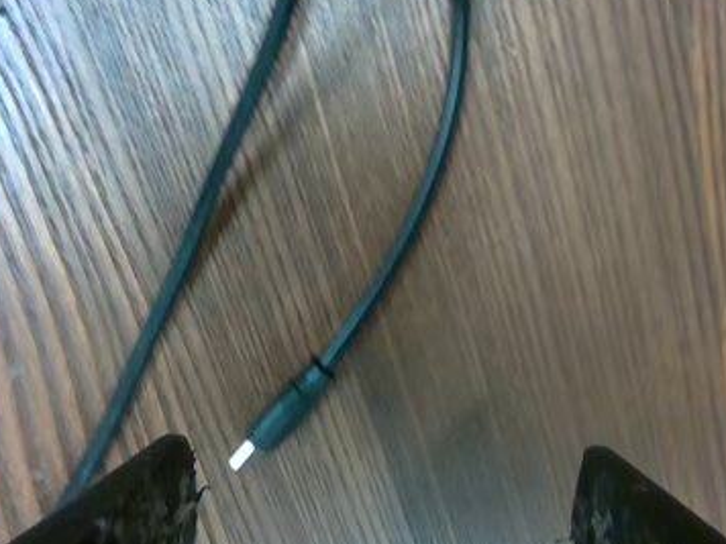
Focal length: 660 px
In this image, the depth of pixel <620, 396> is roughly 153 mm.
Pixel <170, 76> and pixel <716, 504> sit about 162 mm from each other.
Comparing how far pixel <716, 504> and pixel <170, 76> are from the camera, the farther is pixel <716, 504>.
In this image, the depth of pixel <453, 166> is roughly 136 mm.
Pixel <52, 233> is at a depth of 135 mm.
